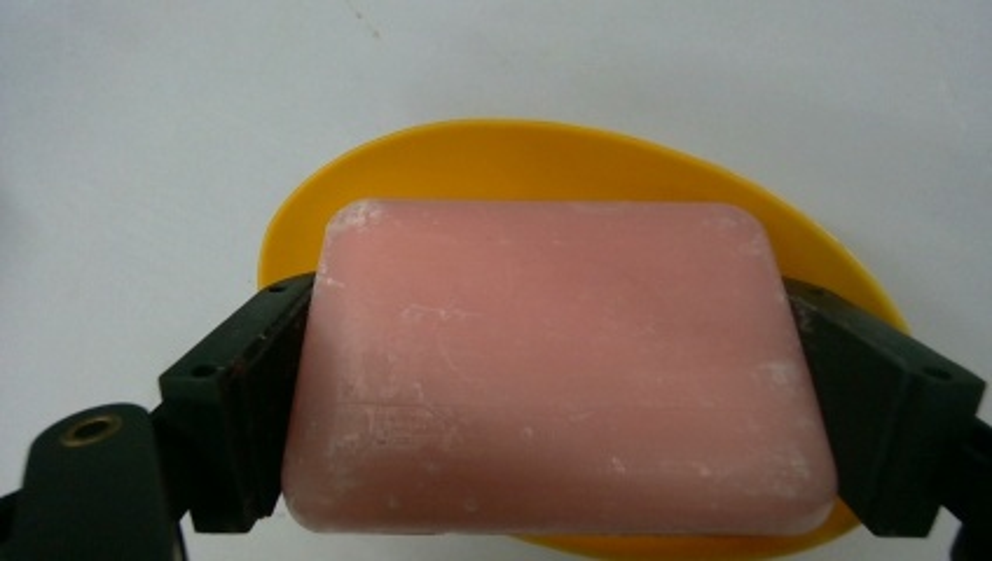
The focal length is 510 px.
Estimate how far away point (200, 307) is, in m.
0.185
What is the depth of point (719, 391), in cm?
7.1
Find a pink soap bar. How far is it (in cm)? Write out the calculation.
Location: (555, 386)
Endpoints: (303, 366), (806, 369)
Apparent size = sqrt((806 - 303)^2 + (369 - 366)^2) = 503 px
True size ≈ 7.3 cm
Depth = focal length * true size / apparent size = 510 * 7.3 / 503 = 7.4 cm
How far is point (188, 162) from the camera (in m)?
0.206
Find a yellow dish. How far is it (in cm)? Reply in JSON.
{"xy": [497, 160], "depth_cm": 11.3}
